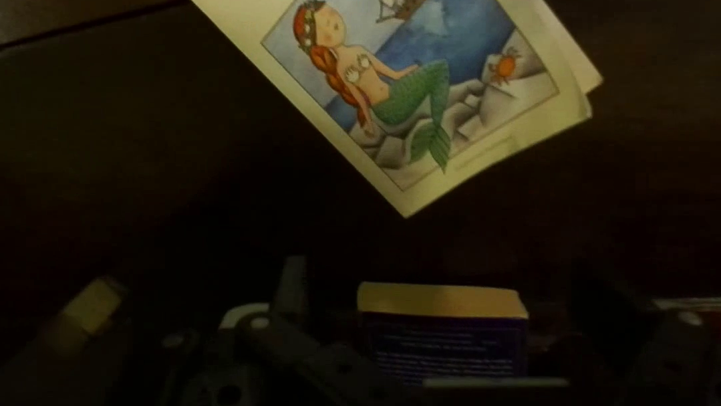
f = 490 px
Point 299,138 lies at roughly 31.0 centimetres from the camera.
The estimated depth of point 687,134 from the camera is 26.0 centimetres.
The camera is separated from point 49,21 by 31.3 centimetres.
